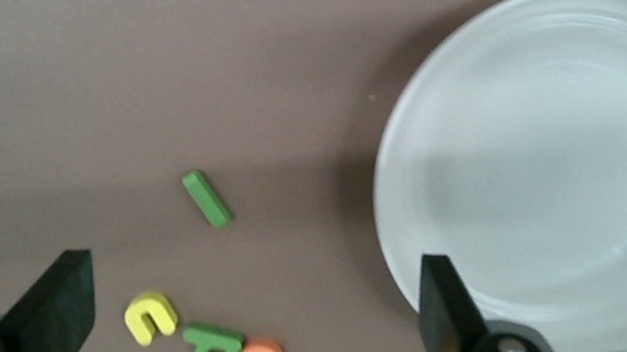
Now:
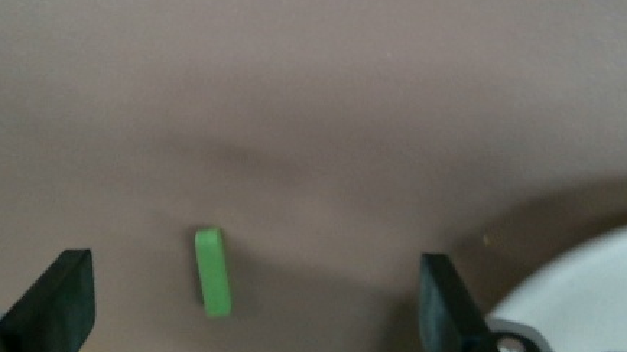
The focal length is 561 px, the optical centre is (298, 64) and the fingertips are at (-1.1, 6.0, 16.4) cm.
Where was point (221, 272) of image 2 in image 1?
[210, 196]
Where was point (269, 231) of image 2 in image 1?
[229, 155]
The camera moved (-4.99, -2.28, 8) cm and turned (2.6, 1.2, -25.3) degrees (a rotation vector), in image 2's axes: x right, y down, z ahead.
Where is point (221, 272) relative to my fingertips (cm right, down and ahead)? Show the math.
Same point in image 1: (210, 196)
Lens distortion: small
With the camera's turn undone = (210, 196) rotated by (-2.6, -1.2, 25.3) degrees = (143, 169)
Disparity in y = 169 - 272 = -103 px
Pixels from centre = 169 - 64 = 105 px
Depth = (focal length * move down - pixels from centre * move ahead) / disparity = (561 * (-2.28) - 105 * 8) / (-103) = (-1279.08 - 840) / (-103) = -2119.08 / (-103) = 20.6 cm
Right of the camera = (x - centre x) * depth / focal length = (221 - 298) * 20.6 / 561 = -2.8 cm
Down from the camera = (y - centre y) * depth / focal length = (272 - 64) * 20.6 / 561 = 7.6 cm
Offset = (right, down, depth) - fingertips = (-2.8, 7.6, 20.6) - (-1.1, 6.0, 16.4) = (-1.7, 1.6, 4.2) cm
If I closed now, would that point be between the fingertips? no
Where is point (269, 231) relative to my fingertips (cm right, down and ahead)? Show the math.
Same point in image 1: (229, 155)
Lens distortion: small
With the camera's turn undone = (229, 155) rotated by (-2.6, -1.2, 25.3) degrees = (179, 140)
Disparity in y = 140 - 231 = -91 px
Pixels from centre = 140 - 64 = 76 px
Depth = (focal length * move down - pixels from centre * move ahead) / disparity = (561 * (-2.28) - 76 * 8) / (-91) = (-1279.08 - 608) / (-91) = -1887.08 / (-91) = 20.7 cm
Right of the camera = (x - centre x) * depth / focal length = (269 - 298) * 20.7 / 561 = -1.1 cm
Down from the camera = (y - centre y) * depth / focal length = (231 - 64) * 20.7 / 561 = 6.2 cm
Offset = (right, down, depth) - fingertips = (-1.1, 6.2, 20.7) - (-1.1, 6.0, 16.4) = (0.0, 0.2, 4.3) cm
If I closed now, would that point be between the fingertips? no
